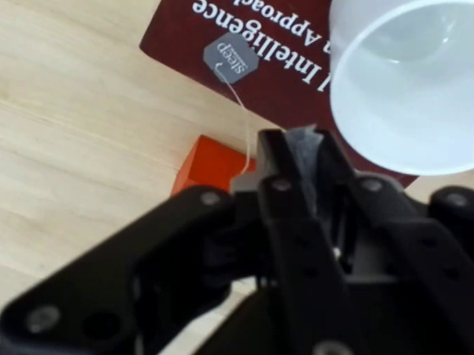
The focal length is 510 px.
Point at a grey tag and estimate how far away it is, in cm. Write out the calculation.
Location: (231, 58)
Edges: (217, 40), (244, 76)
Apparent span = √((244 − 217)² + (76 − 40)²) = 45 px
Physical span ≈ 2.7 cm
Distance from the camera = focal length × physical span / apparent span = 510 × 2.7 / 45 = 30.6 cm
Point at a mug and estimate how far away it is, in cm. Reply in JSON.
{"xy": [444, 91], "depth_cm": 24.3}
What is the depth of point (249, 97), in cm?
31.1
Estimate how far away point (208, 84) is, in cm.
31.1
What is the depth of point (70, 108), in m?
0.391
